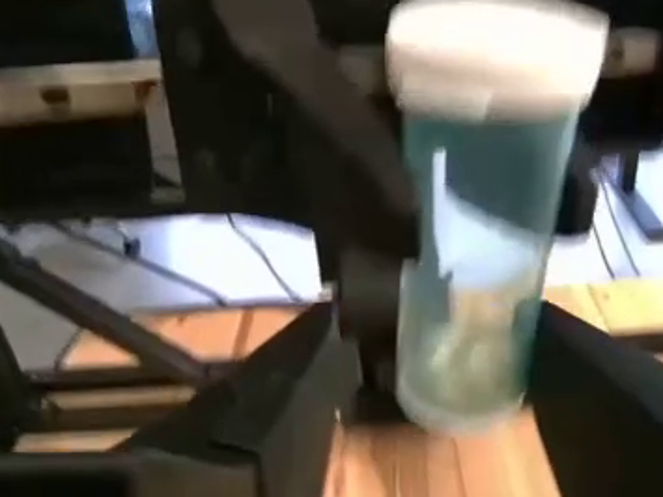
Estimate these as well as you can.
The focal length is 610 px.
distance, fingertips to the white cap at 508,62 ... 0.053 m
